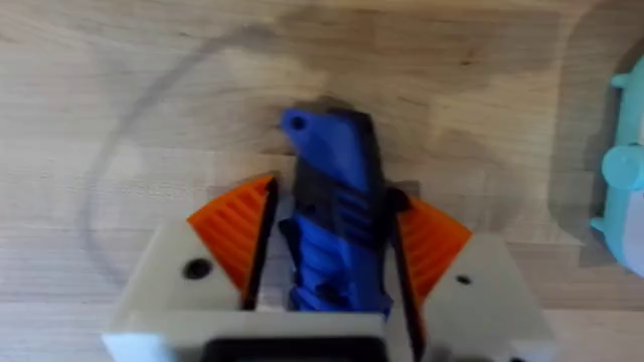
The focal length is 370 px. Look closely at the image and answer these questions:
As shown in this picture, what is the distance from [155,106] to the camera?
187 millimetres

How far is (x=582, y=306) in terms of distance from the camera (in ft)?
0.810

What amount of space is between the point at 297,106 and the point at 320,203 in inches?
2.13

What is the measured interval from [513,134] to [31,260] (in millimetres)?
276

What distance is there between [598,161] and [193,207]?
24.0 centimetres

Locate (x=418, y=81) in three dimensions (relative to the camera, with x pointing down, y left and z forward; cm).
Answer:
(-5.1, -5.0, 20.0)

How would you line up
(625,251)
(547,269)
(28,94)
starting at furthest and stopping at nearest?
(547,269) > (625,251) > (28,94)

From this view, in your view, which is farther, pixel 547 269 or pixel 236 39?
pixel 547 269

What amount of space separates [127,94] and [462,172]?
0.186 m

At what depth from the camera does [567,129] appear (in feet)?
0.709

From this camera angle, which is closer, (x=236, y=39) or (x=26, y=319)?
(x=236, y=39)

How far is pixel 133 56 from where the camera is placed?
181mm

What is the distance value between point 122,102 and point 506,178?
0.216 m

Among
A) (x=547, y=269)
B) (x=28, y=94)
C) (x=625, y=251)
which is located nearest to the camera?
(x=28, y=94)

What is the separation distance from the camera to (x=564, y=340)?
0.826 feet

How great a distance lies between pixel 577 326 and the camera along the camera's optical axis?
9.84 inches

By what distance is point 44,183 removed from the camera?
189 millimetres

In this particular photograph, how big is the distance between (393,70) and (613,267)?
19.8 cm

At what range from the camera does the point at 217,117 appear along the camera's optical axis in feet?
0.630

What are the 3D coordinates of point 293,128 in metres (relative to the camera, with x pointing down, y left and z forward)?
(-0.024, 0.016, 0.183)

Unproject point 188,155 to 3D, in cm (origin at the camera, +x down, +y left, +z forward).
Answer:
(-1.1, 7.3, 19.5)

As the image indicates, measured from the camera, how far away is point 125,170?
0.632ft

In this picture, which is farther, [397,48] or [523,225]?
[523,225]
